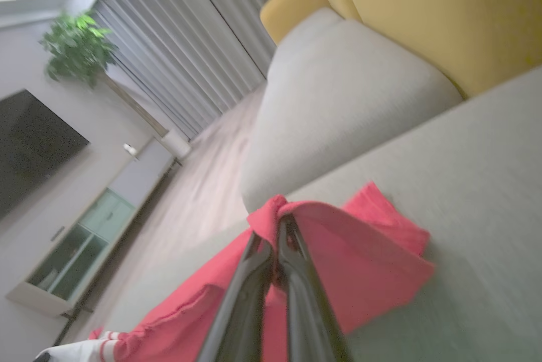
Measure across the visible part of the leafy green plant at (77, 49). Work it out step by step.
True span ≈ 78.6 cm
Edges: (53, 79), (98, 25)
Span in pixels = √((98 - 53)² + (79 - 25)²) = 70 px
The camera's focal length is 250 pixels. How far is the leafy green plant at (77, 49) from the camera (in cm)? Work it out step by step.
Distance from the camera = focal length · true span / span in pixels = 250 · 78.6 / 70 = 280.7 cm
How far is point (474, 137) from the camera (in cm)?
28.1
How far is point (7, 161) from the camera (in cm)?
191.7
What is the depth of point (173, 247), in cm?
163.8
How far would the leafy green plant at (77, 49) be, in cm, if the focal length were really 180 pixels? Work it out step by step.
Distance from the camera = focal length · true span / span in pixels = 180 · 78.6 / 70 = 202.1 cm
